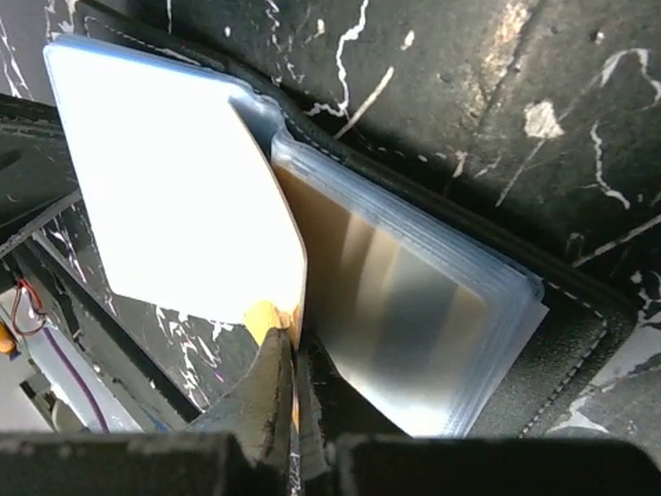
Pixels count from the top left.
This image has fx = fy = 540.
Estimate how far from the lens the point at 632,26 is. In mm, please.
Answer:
Roughly 71 mm.
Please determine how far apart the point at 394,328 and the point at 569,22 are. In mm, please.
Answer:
They're about 72 mm apart.
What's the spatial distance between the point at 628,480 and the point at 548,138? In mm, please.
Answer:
Close to 64 mm.
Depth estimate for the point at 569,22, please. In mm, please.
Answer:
Close to 76 mm.
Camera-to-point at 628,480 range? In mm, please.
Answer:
It's roughly 33 mm from the lens.
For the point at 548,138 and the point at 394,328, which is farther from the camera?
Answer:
That's the point at 394,328.
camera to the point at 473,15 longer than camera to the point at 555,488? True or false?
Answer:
true
